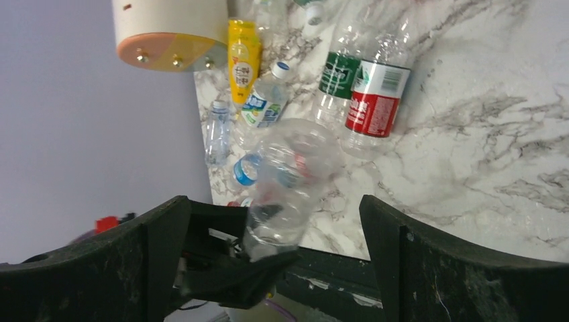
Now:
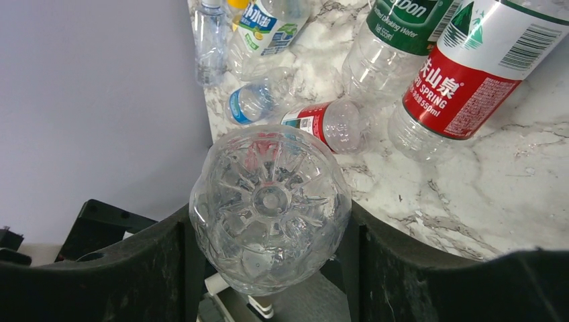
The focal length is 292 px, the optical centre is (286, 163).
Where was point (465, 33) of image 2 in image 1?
[362, 78]
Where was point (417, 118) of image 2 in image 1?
[352, 128]
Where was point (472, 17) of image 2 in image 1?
[363, 71]
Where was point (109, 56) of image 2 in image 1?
[136, 151]
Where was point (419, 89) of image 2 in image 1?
[350, 113]
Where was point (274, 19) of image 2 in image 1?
[265, 101]
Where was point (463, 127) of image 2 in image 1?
[377, 128]
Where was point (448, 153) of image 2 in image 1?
[383, 159]
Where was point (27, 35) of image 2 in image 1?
[81, 137]
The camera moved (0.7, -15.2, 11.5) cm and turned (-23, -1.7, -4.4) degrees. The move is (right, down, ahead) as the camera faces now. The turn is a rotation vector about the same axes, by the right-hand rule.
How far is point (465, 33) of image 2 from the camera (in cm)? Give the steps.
In image 1: (362, 78)
Lens distortion: small
With the camera's turn undone = (362, 78) rotated by (23, 1.7, 4.4) degrees = (404, -68)
Disparity in y = -68 - 33 = -101 px
Pixels from centre = -68 - 163 = -231 px
Depth = (focal length * move down - pixels from centre * move ahead) / disparity = (292 * (-15.2) - (-231) * 11.5) / (-101) = (-4438.4 - (-2656.5)) / (-101) = -1781.9 / (-101) = 17.6 cm
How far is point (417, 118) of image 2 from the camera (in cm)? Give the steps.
In image 1: (352, 128)
Lens distortion: small
With the camera's turn undone = (352, 128) rotated by (23, 1.7, 4.4) degrees = (379, 2)
Disparity in y = 2 - 118 = -116 px
Pixels from centre = 2 - 163 = -161 px
Depth = (focal length * move down - pixels from centre * move ahead) / disparity = (292 * (-15.2) - (-161) * 11.5) / (-116) = (-4438.4 - (-1851.5)) / (-116) = -2586.9 / (-116) = 22.3 cm
